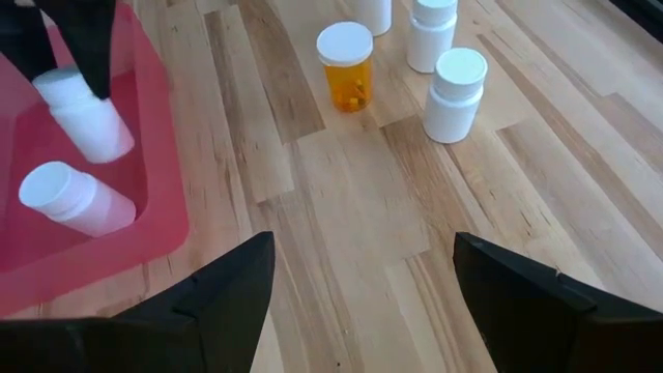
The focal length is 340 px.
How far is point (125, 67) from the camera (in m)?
0.374
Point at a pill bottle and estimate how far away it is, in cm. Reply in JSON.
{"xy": [346, 37], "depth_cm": 26.7}
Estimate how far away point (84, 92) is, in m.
0.251
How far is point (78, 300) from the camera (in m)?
0.263
